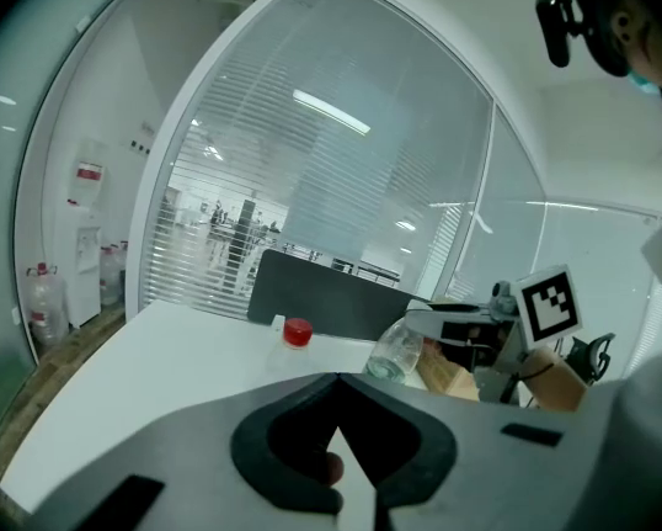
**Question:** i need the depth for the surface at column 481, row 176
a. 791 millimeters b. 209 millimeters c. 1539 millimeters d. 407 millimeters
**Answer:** a

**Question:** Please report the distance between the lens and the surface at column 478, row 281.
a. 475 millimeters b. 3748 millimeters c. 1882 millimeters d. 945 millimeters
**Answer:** d

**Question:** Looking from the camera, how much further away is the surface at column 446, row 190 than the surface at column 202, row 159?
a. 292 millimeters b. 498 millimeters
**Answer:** a

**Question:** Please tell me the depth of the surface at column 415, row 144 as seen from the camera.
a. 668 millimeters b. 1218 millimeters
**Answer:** a

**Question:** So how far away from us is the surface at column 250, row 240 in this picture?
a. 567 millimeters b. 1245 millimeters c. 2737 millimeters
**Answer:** a

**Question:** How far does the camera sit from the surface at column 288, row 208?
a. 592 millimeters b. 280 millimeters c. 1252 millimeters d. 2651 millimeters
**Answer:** a

